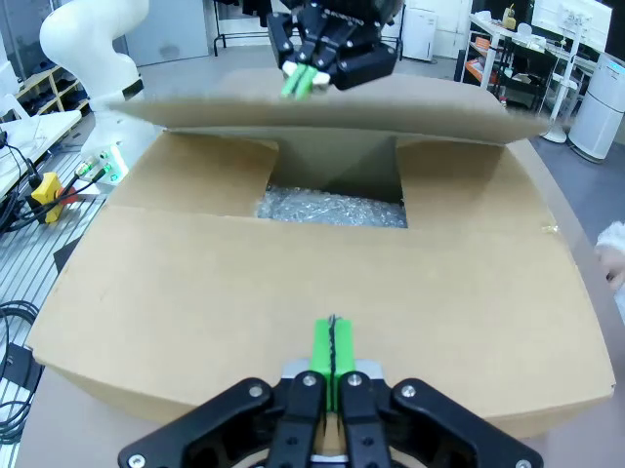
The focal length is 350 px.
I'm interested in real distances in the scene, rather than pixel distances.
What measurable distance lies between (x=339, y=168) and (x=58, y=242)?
56.6cm

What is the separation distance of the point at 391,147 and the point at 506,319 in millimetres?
198

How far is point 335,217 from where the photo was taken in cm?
26.0

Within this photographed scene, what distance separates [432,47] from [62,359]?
3.976 meters

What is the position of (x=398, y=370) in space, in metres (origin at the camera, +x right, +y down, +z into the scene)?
(0.041, 0.062, 0.156)

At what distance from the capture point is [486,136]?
0.280 meters

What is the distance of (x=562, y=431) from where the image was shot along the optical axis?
8.14 inches

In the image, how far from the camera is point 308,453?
7.6 cm

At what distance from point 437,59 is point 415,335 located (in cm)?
408.4

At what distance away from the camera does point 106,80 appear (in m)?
0.501

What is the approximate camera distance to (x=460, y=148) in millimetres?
294

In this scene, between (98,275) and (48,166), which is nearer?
(98,275)

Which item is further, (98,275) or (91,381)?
(98,275)

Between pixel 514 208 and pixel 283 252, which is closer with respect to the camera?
pixel 283 252

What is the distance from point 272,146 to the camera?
0.314 m

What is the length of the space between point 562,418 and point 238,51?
4164mm

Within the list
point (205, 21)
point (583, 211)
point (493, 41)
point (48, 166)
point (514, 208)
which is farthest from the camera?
point (205, 21)

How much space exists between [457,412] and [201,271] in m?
0.156

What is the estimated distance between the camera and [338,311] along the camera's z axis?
17.9 centimetres

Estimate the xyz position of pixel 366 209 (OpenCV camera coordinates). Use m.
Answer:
(0.042, -0.026, 0.269)

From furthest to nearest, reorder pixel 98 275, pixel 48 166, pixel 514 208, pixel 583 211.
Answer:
pixel 583 211 > pixel 48 166 > pixel 514 208 > pixel 98 275

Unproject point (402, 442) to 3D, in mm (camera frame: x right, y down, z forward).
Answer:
(29, 64, 97)

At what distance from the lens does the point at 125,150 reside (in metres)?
0.607
